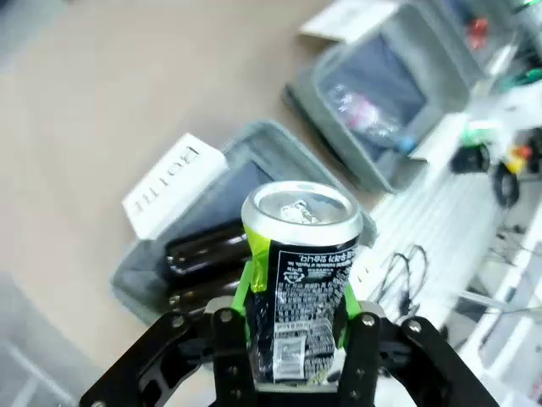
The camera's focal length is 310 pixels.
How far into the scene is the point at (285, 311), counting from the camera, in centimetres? 11.7 centimetres
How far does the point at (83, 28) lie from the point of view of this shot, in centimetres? 34.9 centimetres
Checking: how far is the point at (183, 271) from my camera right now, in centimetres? 38.5 centimetres
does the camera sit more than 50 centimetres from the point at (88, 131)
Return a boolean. false
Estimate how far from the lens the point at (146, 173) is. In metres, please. 0.394 metres
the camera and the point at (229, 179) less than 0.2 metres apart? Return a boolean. false
